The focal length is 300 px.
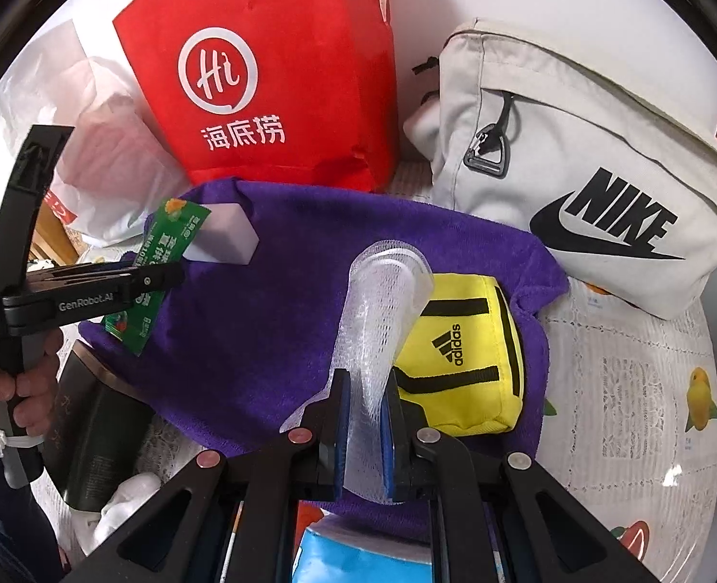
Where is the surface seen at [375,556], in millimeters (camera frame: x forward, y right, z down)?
(82, 6, 105)

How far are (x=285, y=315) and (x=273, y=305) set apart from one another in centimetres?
1.5

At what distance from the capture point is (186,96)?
190 millimetres

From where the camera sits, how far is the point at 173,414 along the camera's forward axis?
0.478 ft

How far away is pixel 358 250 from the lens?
23.6cm

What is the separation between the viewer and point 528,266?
7.03 inches

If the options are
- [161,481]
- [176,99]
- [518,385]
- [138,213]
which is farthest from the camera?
[138,213]

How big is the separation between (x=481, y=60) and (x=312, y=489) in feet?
0.84

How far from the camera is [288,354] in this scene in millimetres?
196

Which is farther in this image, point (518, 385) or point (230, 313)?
point (230, 313)

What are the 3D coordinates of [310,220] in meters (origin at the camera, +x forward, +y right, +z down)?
(0.258, -0.043, -0.064)

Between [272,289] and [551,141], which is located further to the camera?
[272,289]

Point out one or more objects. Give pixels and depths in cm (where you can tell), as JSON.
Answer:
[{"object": "purple towel", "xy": [262, 336], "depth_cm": 20.6}, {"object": "red Haidilao bag", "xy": [262, 82], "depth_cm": 17.3}, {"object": "beige Nike bag", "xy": [598, 168], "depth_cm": 13.5}, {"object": "green packet", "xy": [166, 245], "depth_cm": 19.2}, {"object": "white block", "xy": [228, 238], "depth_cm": 21.9}, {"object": "dark box", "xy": [93, 433]}]

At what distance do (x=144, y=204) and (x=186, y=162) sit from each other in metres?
0.07

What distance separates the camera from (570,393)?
0.509 feet

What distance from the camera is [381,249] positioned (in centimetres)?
14.1

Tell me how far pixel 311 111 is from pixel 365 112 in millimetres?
41

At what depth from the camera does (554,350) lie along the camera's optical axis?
0.17 meters
